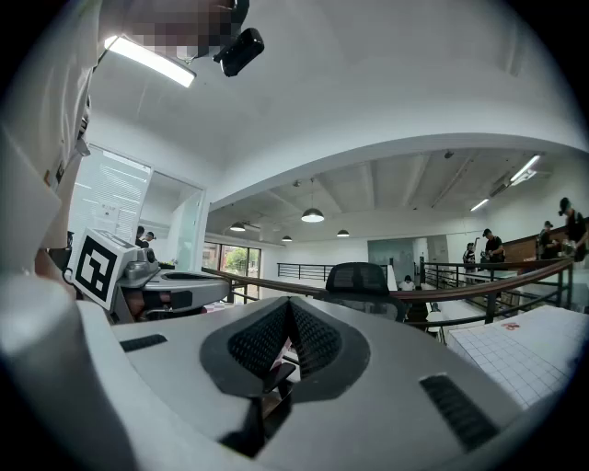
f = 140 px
Point to the chair, then give the depth in metres. Don't guess: give NOT_FOUND if it isn't shown.
=> x=358, y=276, 0.74 meters
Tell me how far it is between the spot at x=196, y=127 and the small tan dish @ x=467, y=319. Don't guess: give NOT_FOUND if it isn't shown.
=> NOT_FOUND
